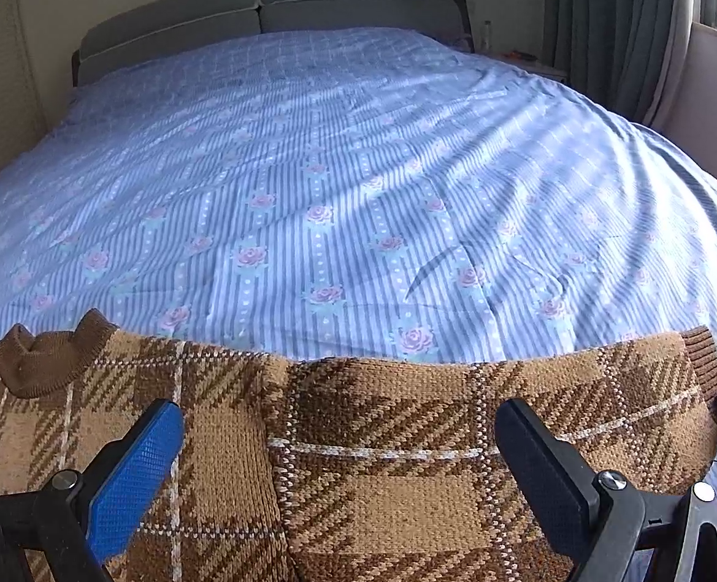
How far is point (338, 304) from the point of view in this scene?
0.792 ft

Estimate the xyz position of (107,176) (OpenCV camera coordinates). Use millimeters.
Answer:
(-352, -164, 429)

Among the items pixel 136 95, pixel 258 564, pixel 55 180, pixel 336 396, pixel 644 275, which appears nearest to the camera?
pixel 258 564

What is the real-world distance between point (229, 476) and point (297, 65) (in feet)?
3.463

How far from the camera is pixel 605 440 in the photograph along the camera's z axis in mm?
166

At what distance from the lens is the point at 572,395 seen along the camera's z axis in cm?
18.8

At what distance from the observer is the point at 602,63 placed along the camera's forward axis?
1275 millimetres

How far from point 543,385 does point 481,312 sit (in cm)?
6.4

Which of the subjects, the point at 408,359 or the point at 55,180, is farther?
the point at 55,180

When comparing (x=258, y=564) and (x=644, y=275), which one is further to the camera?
(x=644, y=275)

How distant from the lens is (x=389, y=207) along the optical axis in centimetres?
31.9

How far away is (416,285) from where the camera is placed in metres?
0.253

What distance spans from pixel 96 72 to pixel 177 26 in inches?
16.91

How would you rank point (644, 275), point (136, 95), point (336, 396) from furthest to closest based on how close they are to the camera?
point (136, 95) > point (644, 275) > point (336, 396)

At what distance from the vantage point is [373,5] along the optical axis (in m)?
1.280

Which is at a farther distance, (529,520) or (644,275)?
(644,275)

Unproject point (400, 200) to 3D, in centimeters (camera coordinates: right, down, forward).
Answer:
(3.8, -8.1, 32.7)

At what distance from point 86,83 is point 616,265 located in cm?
194.2

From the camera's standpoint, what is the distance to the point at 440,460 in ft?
0.542

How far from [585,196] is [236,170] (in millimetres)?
382

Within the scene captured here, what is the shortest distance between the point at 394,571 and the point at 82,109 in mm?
1540

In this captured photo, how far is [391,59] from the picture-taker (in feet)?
3.095

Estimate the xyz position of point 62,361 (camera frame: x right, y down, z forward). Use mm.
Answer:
(-200, 48, 194)
